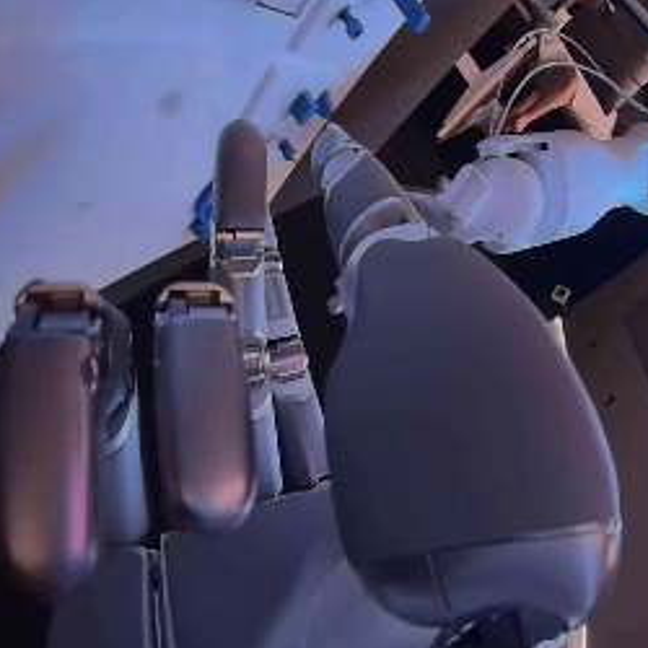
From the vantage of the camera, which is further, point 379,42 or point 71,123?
point 379,42

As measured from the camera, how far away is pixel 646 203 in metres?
0.356

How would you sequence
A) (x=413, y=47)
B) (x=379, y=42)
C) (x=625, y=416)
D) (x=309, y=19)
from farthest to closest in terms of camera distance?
1. (x=625, y=416)
2. (x=413, y=47)
3. (x=379, y=42)
4. (x=309, y=19)

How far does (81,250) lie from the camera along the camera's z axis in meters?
0.228

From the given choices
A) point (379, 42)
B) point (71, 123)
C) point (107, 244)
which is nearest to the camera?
point (71, 123)

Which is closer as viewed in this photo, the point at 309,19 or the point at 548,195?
the point at 309,19

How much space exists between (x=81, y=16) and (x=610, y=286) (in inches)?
137.41

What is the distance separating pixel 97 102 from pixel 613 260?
3.529 m

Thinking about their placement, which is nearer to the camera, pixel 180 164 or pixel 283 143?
pixel 180 164

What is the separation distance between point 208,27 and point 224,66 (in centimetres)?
3.6

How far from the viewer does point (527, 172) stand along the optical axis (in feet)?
1.052

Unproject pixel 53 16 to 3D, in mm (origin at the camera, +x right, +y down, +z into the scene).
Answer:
(-107, -91, 89)

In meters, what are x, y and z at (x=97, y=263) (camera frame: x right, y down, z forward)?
(-0.197, -0.038, 0.263)

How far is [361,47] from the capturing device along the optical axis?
29.4 cm

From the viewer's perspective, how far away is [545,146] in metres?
0.326

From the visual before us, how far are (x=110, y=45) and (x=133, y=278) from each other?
0.864ft

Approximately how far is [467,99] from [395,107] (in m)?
1.193

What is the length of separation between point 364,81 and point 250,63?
9.01 inches

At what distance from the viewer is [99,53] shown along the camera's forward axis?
0.119 metres

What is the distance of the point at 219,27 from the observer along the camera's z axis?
0.536ft

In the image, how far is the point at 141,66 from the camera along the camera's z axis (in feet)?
0.472

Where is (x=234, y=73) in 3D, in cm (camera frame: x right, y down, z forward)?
(-6.2, -13.5, 20.8)

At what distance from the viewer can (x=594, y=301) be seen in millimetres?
2476
